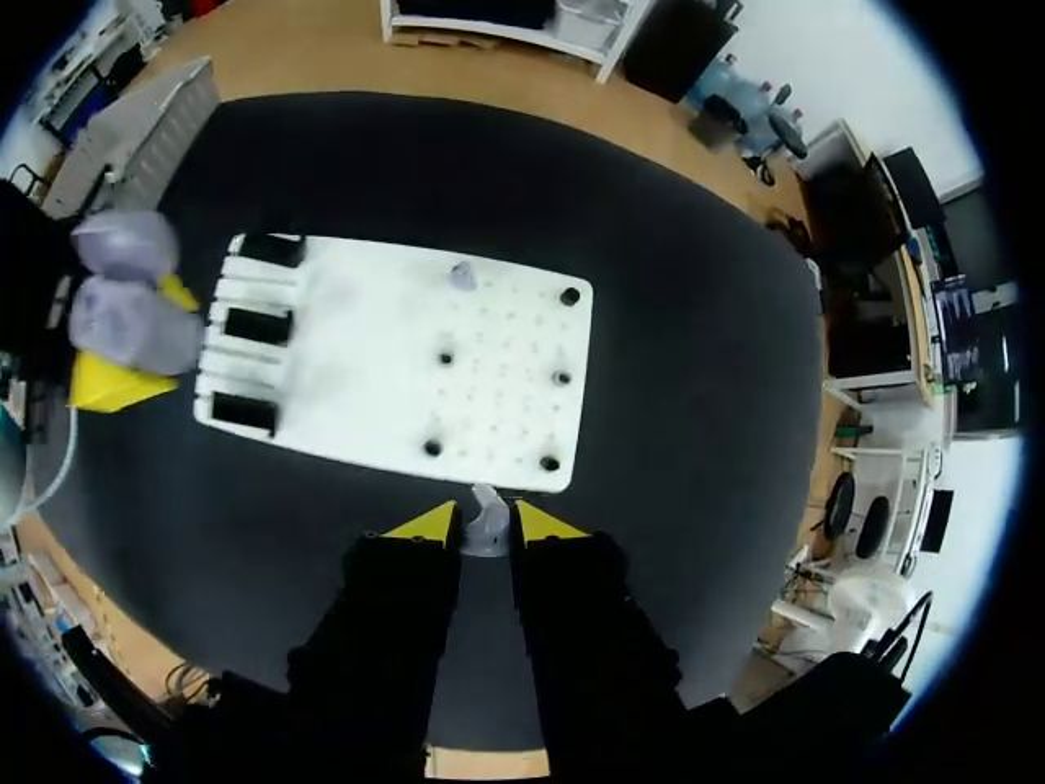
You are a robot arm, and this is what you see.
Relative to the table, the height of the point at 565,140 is 0.0 centimeters.
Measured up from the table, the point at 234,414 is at 2.8 centimeters.
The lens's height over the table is 23.9 centimeters.
